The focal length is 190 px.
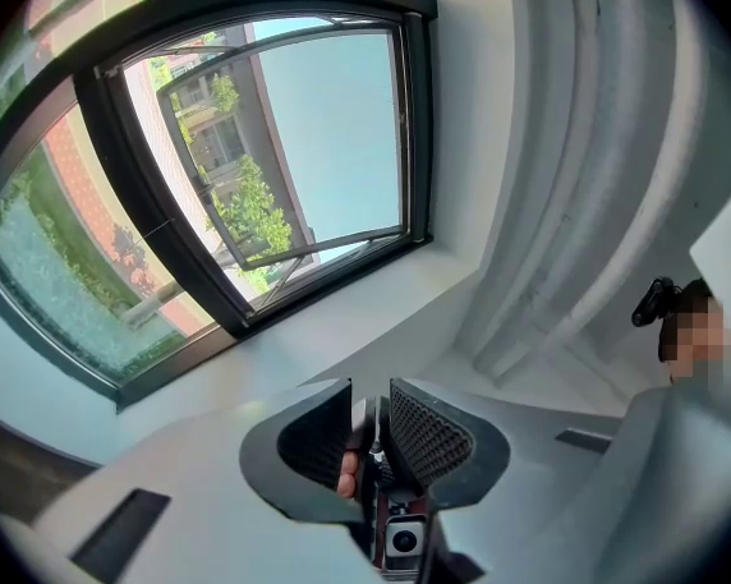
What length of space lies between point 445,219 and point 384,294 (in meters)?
0.394

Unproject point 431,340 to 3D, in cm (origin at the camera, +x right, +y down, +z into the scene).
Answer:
(34.9, 26.0, 98.1)

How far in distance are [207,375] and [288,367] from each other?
0.995 ft

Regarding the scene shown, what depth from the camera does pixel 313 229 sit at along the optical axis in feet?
2.517

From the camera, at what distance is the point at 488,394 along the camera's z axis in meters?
1.228

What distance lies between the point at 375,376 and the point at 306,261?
1.891 ft

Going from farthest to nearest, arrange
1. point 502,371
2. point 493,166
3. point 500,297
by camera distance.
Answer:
1. point 502,371
2. point 500,297
3. point 493,166

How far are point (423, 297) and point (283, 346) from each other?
19.18 inches

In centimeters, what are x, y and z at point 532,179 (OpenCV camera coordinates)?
(59.7, -40.3, 49.9)

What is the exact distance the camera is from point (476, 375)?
134.5 cm

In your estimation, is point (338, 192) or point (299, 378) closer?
point (299, 378)

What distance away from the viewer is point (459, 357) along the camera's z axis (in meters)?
1.458

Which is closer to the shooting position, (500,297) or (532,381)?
(500,297)

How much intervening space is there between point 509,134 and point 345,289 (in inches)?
27.72

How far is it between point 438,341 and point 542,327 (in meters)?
0.581

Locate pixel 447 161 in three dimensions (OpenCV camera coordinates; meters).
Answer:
(0.283, -0.451, 0.558)

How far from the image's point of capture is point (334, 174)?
623 mm

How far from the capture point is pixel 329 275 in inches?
27.52

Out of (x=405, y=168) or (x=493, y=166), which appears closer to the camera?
(x=493, y=166)

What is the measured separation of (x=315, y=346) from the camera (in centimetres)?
56.0

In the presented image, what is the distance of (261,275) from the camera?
765 millimetres

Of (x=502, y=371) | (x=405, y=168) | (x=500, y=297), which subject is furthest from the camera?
(x=502, y=371)

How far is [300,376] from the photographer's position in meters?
0.499
